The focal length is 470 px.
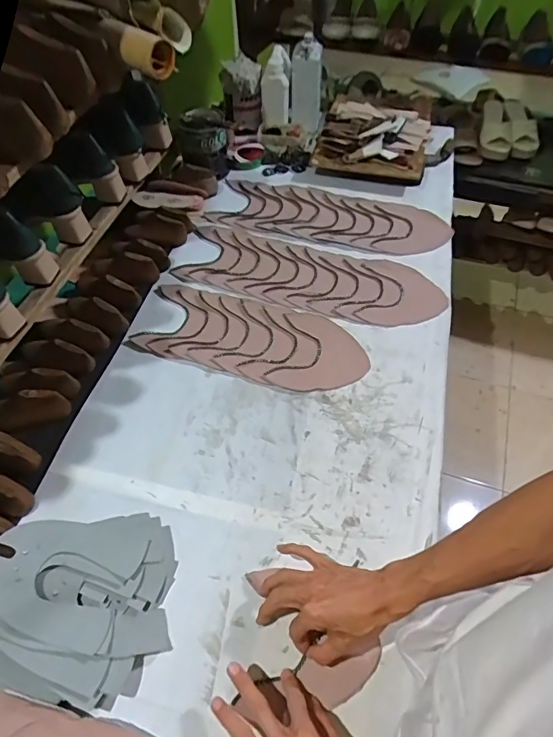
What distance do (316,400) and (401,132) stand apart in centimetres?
74.2

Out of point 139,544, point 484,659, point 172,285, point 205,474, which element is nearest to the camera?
point 484,659

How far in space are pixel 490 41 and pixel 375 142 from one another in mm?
495

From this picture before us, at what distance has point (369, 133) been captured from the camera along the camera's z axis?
1.094 meters

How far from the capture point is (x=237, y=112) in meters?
1.199

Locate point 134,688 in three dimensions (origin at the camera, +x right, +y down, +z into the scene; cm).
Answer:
(-16.8, 37.8, 55.1)

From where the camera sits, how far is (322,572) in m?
0.542

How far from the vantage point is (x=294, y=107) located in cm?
119.2

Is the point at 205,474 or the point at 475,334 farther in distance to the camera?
the point at 475,334

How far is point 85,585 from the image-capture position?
573 mm

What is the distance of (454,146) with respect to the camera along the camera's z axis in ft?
4.361

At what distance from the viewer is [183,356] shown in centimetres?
82.1

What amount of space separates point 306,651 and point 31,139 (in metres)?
0.756

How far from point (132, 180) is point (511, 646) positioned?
38.10 inches

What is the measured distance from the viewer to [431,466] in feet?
2.291

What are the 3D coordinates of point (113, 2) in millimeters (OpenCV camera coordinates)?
(-262, -588, 750)

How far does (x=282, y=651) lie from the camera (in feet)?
1.865

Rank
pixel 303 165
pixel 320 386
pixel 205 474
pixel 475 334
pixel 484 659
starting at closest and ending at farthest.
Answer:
1. pixel 484 659
2. pixel 205 474
3. pixel 320 386
4. pixel 303 165
5. pixel 475 334

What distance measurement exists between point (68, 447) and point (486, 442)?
53.30 inches

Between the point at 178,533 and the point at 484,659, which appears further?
the point at 178,533

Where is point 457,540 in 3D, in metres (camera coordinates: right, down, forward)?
(0.179, 0.170, 0.461)

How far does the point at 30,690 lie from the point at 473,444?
4.656 feet

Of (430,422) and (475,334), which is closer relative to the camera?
(430,422)
